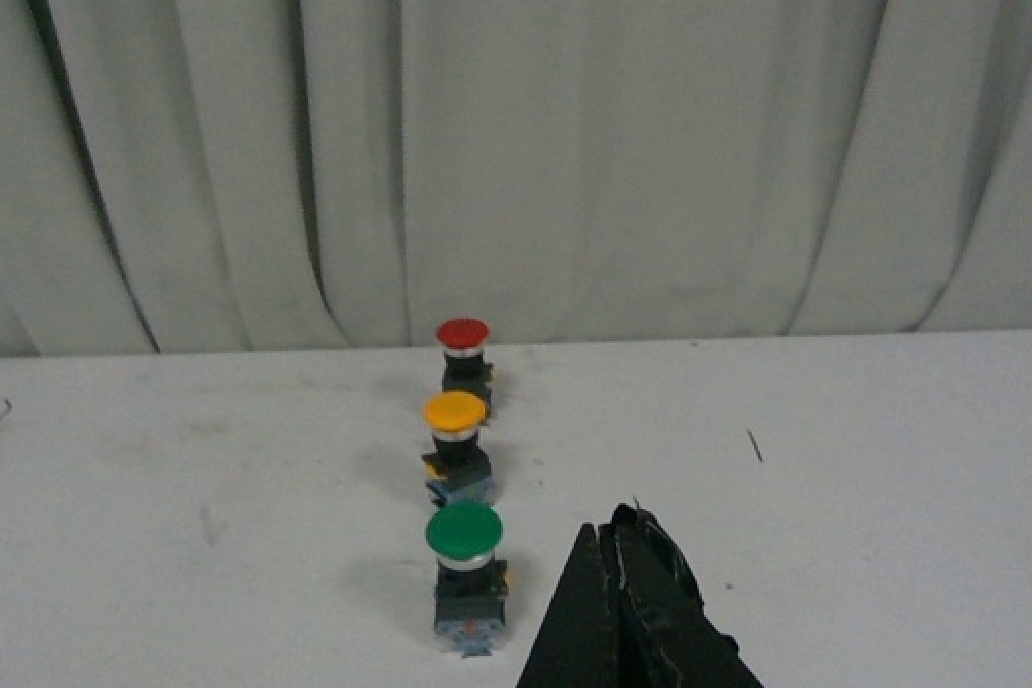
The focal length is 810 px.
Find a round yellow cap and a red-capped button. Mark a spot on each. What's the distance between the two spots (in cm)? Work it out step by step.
Round yellow cap: pixel (455, 413), depth ≈ 48.7 cm
Red-capped button: pixel (463, 331), depth ≈ 58.5 cm
Offset in the image plane ≈ 5.2 cm
Depth offset = 58.5 - 48.7 = 9.8 cm
Distance = sqrt(offset in the image plane^2 + depth offset^2) = sqrt(5.2^2 + 9.8^2) = 11.1 cm
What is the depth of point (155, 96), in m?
0.591
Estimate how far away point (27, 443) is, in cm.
61.0
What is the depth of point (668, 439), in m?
0.589
